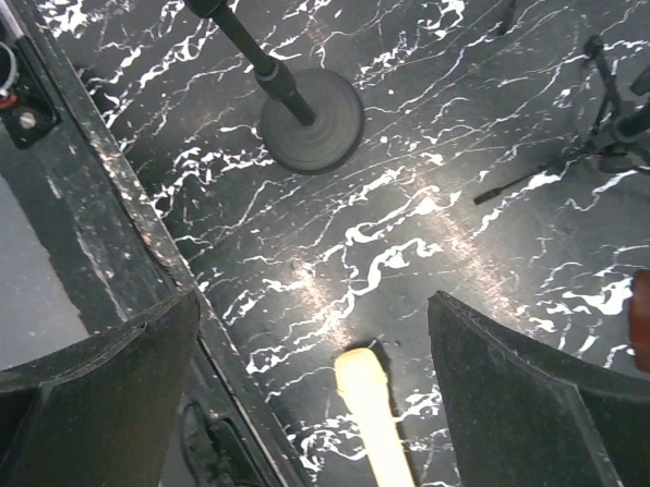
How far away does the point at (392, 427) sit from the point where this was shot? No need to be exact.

Depth: 408 millimeters.

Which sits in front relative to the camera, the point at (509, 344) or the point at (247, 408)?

Looks like the point at (509, 344).

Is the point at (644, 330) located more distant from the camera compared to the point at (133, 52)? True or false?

false

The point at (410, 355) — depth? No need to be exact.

Looks like 432 millimeters.

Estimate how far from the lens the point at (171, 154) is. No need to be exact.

Its depth is about 485 millimeters.

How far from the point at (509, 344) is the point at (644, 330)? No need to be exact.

371 millimeters

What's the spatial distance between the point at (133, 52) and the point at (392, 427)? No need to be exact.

Roughly 502 millimeters in a straight line.

